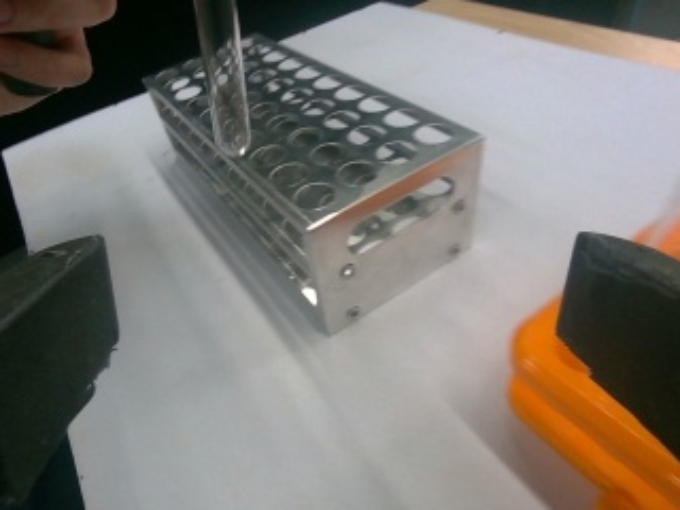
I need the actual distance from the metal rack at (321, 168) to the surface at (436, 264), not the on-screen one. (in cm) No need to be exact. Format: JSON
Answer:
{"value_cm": 9}
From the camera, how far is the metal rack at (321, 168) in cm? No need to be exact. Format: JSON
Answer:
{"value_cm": 22}
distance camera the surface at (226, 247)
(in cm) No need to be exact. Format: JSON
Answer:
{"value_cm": 30}
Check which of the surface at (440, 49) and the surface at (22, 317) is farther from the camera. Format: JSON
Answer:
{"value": "surface at (440, 49)"}
